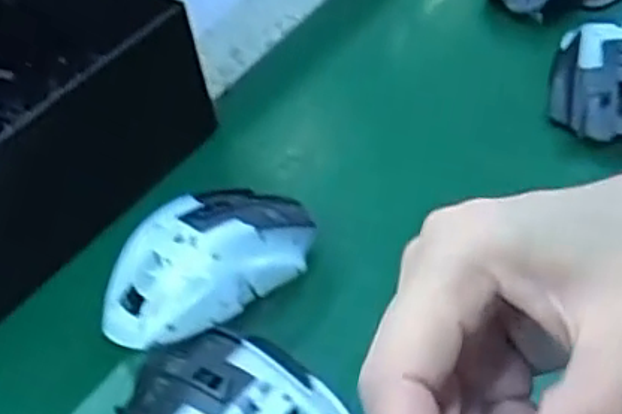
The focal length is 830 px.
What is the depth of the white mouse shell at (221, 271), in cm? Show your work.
Edges: (102, 333), (300, 204)
True size ≈ 11.8 cm
Size in the image = sqrt((300 - 102)^2 + (333 - 204)^2) = 236 px
Distance = focal length * true size / size in the image = 830 * 11.8 / 236 = 41.5 cm
